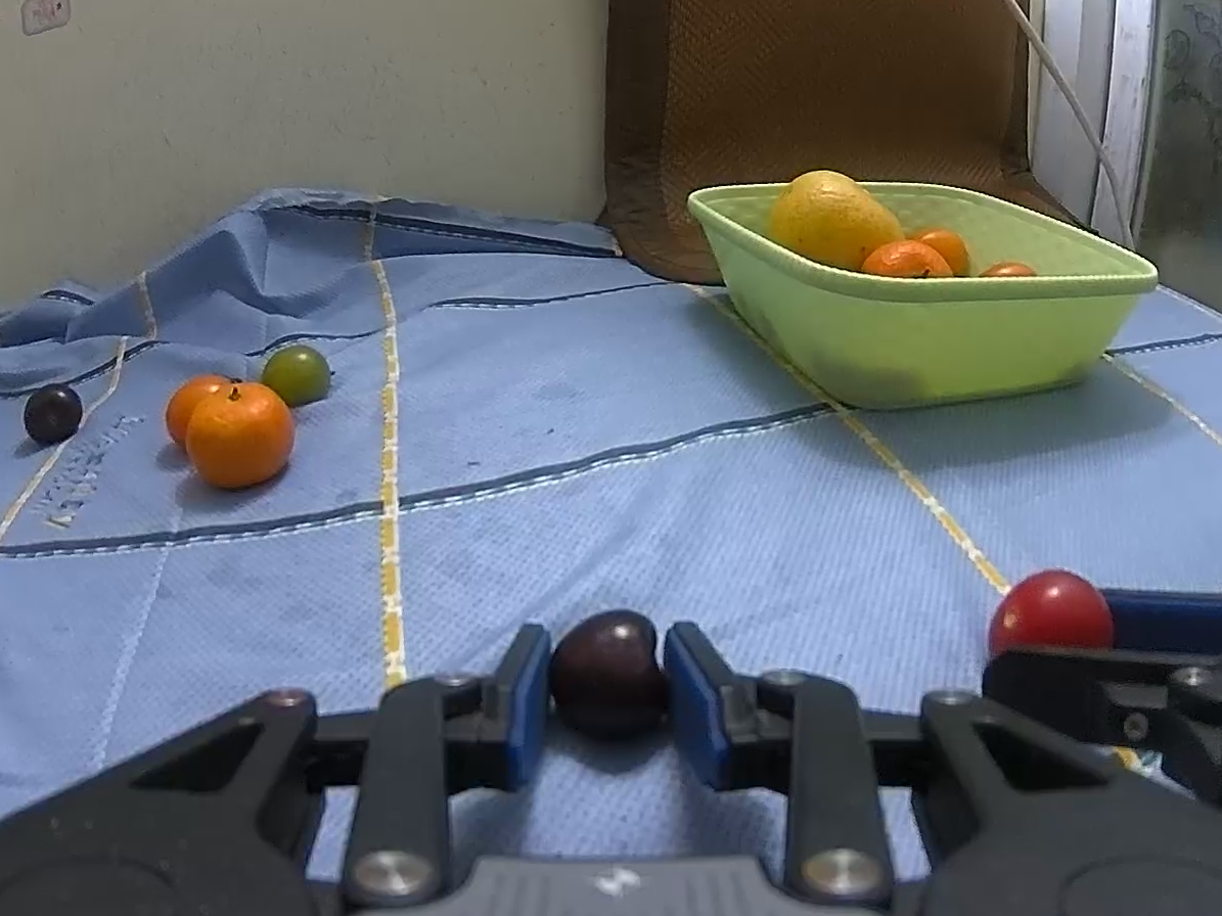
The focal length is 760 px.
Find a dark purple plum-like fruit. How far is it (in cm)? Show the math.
Pixel: (609, 674)
Endpoints: (593, 616), (619, 742)
Span in pixels = sqrt((619 - 593)**2 + (742 - 616)**2) = 129 px
Physical span ~ 2.6 cm
Depth = focal length * physical span / span in pixels = 760 * 2.6 / 129 = 15.3 cm
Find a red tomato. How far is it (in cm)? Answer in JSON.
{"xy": [1051, 607], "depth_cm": 14.3}
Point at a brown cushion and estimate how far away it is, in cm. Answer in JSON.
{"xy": [814, 43], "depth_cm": 45.0}
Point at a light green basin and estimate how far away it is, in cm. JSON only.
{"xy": [937, 350], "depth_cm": 24.4}
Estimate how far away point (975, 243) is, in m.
0.371
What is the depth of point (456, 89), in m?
0.422
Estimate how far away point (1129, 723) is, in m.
0.106
